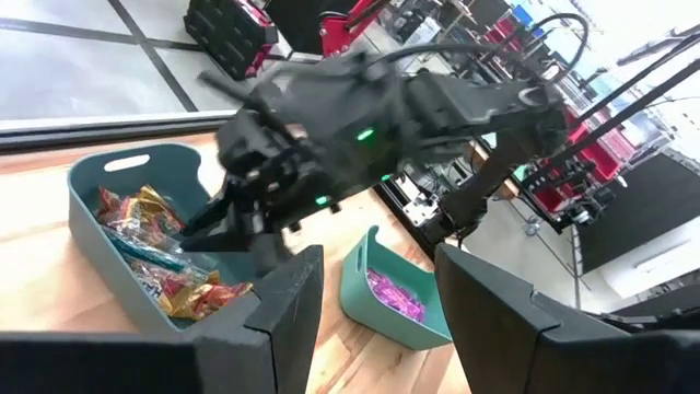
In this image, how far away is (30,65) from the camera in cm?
140.7

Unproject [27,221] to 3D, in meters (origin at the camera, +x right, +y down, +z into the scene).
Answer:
(-0.310, 0.020, 0.335)

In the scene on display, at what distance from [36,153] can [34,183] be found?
0.039m

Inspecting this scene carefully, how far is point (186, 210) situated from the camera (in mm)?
439

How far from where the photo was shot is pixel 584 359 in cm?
4.9

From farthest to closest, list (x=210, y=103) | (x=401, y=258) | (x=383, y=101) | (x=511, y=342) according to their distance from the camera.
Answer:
(x=210, y=103), (x=401, y=258), (x=383, y=101), (x=511, y=342)

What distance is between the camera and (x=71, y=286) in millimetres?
327

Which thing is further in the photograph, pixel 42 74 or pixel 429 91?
pixel 42 74

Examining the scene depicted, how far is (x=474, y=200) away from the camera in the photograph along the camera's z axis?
67.1 cm

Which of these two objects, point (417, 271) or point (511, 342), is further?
point (417, 271)

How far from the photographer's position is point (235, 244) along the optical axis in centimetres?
31.3

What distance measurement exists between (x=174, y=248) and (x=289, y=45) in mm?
3175

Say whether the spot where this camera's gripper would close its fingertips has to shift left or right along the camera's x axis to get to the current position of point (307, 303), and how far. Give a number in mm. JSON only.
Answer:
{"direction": "left", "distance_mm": 20}

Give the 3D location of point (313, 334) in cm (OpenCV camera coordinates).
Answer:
(-1.0, 3.4, 9.0)

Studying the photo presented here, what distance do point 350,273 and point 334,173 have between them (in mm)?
286

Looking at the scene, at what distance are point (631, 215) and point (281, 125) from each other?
207.64 inches

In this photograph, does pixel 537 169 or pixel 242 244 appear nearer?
pixel 242 244

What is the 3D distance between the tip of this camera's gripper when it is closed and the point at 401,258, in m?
0.531

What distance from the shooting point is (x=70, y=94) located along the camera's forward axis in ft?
4.721

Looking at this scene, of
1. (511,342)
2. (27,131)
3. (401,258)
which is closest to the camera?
(511,342)

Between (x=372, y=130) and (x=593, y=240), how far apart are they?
17.682 ft

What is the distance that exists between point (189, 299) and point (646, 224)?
17.190 feet

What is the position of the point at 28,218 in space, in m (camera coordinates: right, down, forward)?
(-0.311, 0.017, 0.337)

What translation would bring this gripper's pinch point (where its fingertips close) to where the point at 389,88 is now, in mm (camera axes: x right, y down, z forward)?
(15, -93, 124)

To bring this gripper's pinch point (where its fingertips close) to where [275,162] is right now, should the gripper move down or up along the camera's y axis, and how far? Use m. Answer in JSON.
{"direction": "up", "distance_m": 0.046}

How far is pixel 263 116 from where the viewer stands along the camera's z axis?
0.251m

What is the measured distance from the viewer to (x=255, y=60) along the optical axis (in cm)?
225.1
